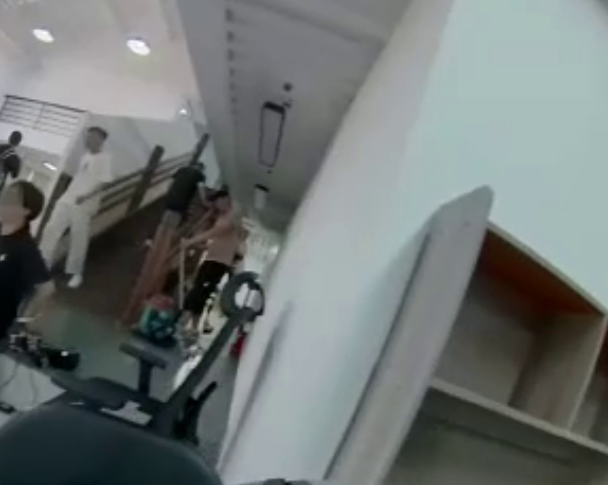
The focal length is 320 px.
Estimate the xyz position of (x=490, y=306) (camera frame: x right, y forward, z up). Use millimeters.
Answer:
(336, 524, -99)

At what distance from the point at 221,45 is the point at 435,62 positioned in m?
2.63

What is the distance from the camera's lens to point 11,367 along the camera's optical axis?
123.4 cm

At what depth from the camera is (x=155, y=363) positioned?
1322 mm

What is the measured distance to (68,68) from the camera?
3.54 meters

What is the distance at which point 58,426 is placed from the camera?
36.6 centimetres

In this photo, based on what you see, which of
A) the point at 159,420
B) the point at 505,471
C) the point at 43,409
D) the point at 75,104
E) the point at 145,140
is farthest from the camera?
the point at 145,140

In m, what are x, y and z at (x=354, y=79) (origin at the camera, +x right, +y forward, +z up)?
(0.409, 2.579, 1.330)

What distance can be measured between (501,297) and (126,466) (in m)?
0.72

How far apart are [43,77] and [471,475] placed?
5.49 m

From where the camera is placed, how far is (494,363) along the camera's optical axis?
0.51 metres

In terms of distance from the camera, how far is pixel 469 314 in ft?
1.69

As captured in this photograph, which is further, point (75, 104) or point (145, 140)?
point (145, 140)

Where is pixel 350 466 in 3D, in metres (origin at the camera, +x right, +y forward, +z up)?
(0.075, 0.387, -0.325)

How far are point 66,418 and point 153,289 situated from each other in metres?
3.25

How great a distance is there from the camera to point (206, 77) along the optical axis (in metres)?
3.02

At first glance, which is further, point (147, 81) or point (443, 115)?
point (147, 81)

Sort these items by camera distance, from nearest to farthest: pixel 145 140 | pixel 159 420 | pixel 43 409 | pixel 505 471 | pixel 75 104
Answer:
pixel 43 409
pixel 505 471
pixel 159 420
pixel 75 104
pixel 145 140

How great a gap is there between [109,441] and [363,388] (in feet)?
1.42

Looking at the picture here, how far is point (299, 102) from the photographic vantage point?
3065mm

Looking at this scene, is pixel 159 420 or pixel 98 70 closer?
pixel 159 420

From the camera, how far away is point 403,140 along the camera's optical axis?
1.937 feet

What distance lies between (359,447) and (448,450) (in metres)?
0.21
